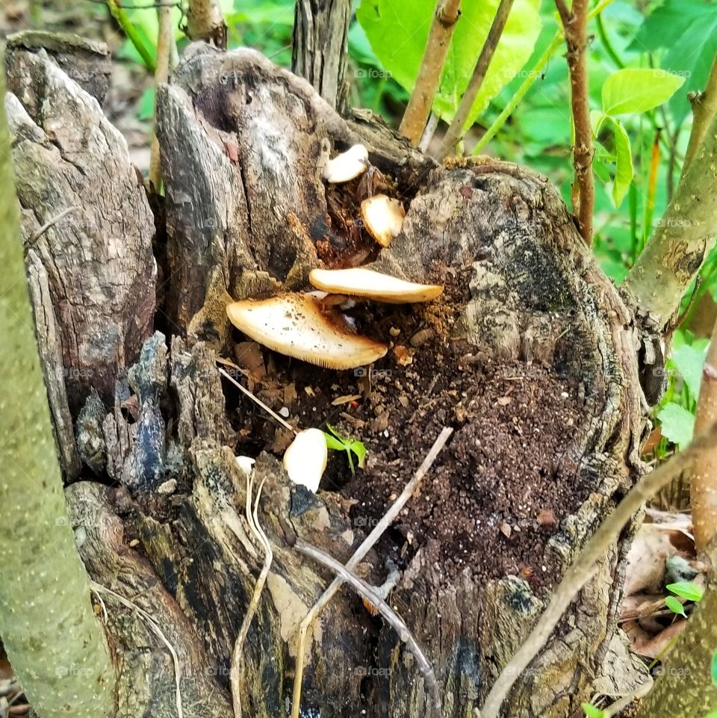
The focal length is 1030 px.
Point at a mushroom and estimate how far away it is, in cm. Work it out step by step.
Location: (304, 332)
Endpoints: (228, 305), (385, 356)
Size in the image = √((385 - 228)² + (356 - 305)²) = 165 px
Real size ≈ 6.8 cm
Depth = focal length × real size / size in the image = 1030 × 6.8 / 165 = 42.4 cm
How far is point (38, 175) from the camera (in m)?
0.415
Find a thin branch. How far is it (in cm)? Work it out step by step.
Location: (254, 596)
Endpoints: (236, 717), (265, 477)
Size in the image = √((265 - 236)² + (717 - 477)²) = 242 px
Real size ≈ 8.8 cm
Depth = focal length × real size / size in the image = 1030 × 8.8 / 242 = 37.5 cm
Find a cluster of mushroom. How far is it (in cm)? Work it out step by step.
Location: (322, 318)
Endpoints: (289, 477), (364, 148)
Size in the image = √((364 - 289)² + (477 - 148)²) = 337 px
Real size ≈ 13.8 cm
Depth = focal length × real size / size in the image = 1030 × 13.8 / 337 = 42.2 cm
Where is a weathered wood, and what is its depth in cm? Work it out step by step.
Location: (87, 234)
Endpoints: (42, 49), (110, 396)
Size in the image = √((110 - 42)² + (396 - 49)²) = 354 px
Real size ≈ 14.6 cm
Depth = focal length × real size / size in the image = 1030 × 14.6 / 354 = 42.5 cm
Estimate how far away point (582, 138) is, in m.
0.436
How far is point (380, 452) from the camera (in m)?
0.411
